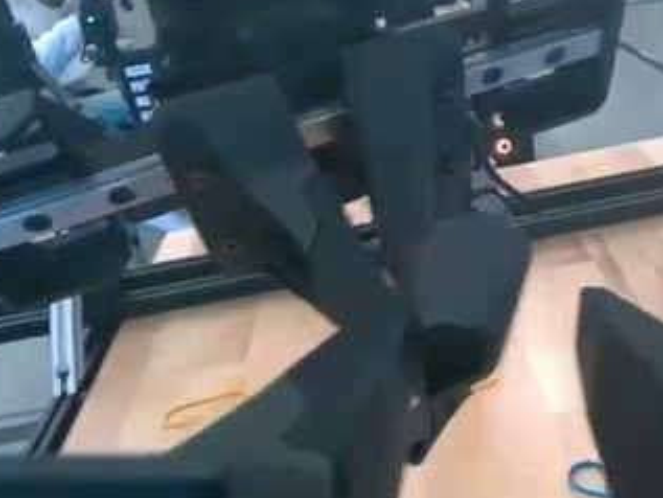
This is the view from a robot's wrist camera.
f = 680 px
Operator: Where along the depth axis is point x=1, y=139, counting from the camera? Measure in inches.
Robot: roughly 6.3in
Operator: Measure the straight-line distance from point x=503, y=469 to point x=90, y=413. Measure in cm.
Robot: roughly 35.1cm
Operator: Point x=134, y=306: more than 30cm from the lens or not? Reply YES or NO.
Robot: YES
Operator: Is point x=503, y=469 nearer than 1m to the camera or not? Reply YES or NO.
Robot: YES
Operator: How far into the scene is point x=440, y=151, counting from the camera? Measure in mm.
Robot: roughly 173mm
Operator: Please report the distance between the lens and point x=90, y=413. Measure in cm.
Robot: roughly 60.9cm
